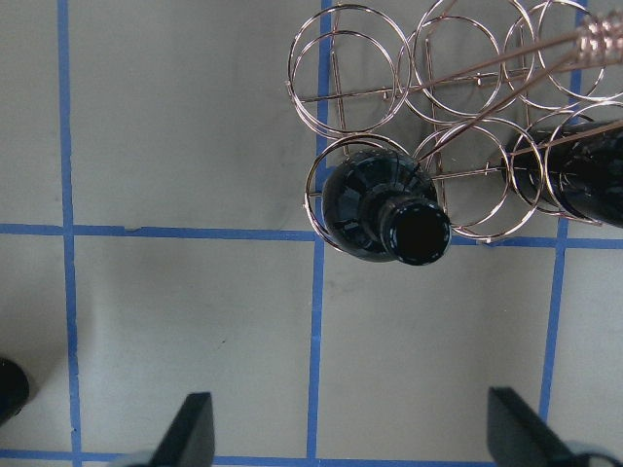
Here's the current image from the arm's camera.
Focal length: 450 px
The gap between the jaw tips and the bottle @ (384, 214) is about 3 inches.
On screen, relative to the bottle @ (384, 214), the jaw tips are lower.
